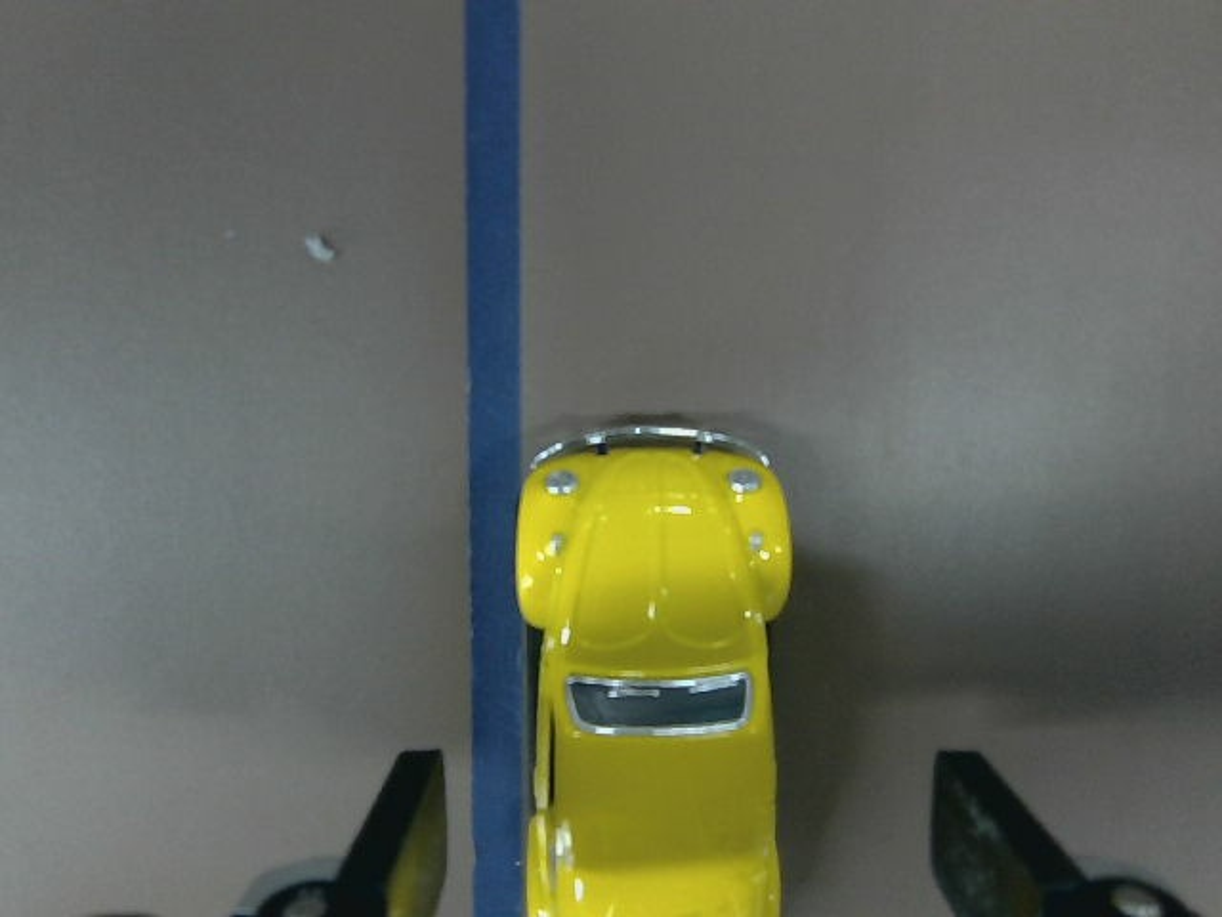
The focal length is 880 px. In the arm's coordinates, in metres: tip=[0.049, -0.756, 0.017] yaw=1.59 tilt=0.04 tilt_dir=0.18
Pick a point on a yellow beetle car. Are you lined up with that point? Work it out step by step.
Yellow beetle car: pixel (655, 562)
Spot straight below the gripper: (684, 778)
Gap right in the picture ≈ -0.005 m
Gap up in the picture ≈ 0.043 m
Picture right, in the arm's axes = (cos(yaw), sin(yaw)) = (cos(1.59), sin(1.59)) = (-0.019, 1.000)
Picture up, in the arm's axes = (-sin(yaw), cos(yaw)) = (-1.000, -0.019)
Move = gap right * picture right + gap up * picture up = -0.005 * (-0.019, 1.000) + 0.043 * (-1.000, -0.019) = (-0.043, -0.006) m
Target = tip + move = (0.049, -0.756) + (-0.043, -0.006) = (0.006, -0.762) m
Distance to move = sqrt((-0.043)^2 + (-0.006)^2) = 0.043 m
Lined up (within 0.02 m)? 0.043 >= 0.02, so no
